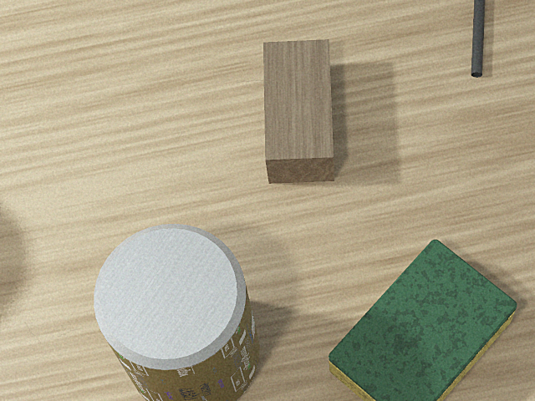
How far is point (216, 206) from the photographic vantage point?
2.509 feet

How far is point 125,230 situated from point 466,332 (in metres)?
0.21

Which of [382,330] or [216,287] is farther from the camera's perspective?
[382,330]

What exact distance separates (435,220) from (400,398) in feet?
0.39

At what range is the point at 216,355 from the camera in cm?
62.6

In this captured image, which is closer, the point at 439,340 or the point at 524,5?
the point at 439,340

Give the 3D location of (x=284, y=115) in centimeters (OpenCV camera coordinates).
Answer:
(1.0, -4.8, 74.6)

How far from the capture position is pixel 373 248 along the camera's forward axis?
2.459ft

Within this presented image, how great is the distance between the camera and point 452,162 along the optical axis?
0.77 metres

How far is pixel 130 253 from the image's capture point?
2.097 feet

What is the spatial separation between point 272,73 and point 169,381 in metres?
0.20

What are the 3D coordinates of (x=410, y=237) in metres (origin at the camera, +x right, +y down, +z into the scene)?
(0.081, 0.021, 0.751)

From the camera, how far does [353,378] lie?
0.69 m

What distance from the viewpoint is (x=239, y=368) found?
2.215 ft

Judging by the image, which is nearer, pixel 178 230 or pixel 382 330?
pixel 178 230

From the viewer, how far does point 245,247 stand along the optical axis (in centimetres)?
75.4

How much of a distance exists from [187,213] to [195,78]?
0.288 feet
